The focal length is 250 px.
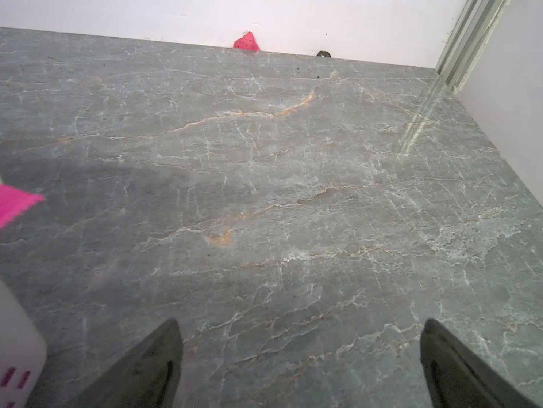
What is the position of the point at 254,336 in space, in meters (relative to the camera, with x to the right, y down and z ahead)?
(-0.009, 0.074, 0.152)

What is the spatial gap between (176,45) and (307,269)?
352mm

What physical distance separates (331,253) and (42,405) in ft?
0.567

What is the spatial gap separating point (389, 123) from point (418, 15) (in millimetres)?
174

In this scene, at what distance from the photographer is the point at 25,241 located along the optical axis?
0.186 meters

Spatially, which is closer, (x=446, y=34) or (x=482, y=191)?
(x=482, y=191)

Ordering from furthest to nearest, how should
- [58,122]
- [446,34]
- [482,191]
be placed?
1. [446,34]
2. [58,122]
3. [482,191]

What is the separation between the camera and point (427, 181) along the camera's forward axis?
0.227 metres

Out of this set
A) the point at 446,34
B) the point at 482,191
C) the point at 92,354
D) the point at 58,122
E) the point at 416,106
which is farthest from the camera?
the point at 446,34

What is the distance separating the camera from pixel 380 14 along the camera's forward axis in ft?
1.050

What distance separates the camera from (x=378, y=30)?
13.22 inches

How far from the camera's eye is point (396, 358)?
0.144m

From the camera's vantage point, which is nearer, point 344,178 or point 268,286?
point 268,286

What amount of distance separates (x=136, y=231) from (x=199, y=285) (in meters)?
0.064

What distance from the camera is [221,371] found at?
0.143m

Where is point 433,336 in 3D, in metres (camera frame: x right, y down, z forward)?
(0.058, 0.044, 0.083)

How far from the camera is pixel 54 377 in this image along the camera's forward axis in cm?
14.3

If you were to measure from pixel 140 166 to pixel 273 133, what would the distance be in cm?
12.7

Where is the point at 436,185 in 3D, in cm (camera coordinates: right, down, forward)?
(16.2, -1.7, 22.4)

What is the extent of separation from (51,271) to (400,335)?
0.227 m

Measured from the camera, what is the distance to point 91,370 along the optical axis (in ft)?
0.473

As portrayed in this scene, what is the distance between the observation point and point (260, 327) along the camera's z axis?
15.5cm

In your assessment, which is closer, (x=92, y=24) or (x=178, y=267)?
(x=178, y=267)
